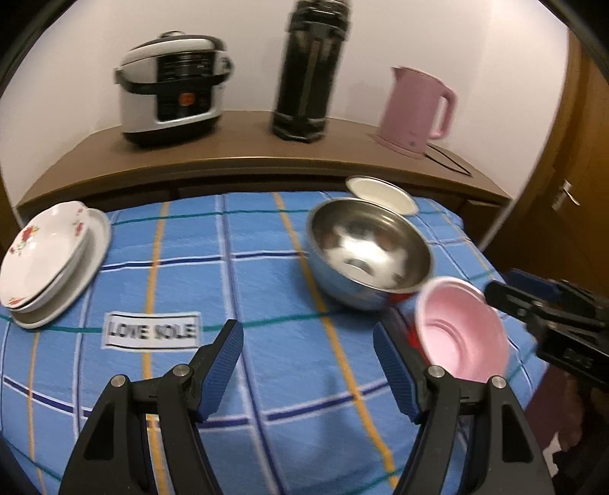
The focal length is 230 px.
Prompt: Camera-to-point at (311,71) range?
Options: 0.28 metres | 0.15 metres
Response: 0.28 metres

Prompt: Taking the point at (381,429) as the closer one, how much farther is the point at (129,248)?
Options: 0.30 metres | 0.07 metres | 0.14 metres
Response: 0.07 metres

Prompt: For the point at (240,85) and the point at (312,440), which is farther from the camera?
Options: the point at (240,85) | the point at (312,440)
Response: the point at (240,85)

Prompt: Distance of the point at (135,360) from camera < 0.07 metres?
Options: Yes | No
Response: No

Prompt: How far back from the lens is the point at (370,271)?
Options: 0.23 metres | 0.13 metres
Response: 0.23 metres

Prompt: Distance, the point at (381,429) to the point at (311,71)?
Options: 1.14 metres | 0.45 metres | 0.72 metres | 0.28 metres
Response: 0.45 metres

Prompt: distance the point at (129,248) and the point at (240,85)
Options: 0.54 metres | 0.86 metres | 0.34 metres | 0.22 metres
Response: 0.54 metres

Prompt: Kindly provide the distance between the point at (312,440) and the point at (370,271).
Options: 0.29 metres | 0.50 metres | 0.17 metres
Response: 0.17 metres

